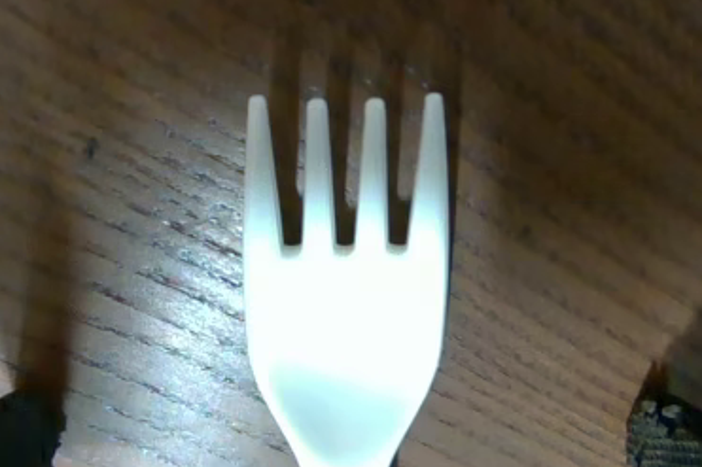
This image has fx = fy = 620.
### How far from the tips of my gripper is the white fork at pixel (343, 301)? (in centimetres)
roughly 2.8 centimetres

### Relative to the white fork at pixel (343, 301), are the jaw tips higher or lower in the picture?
lower

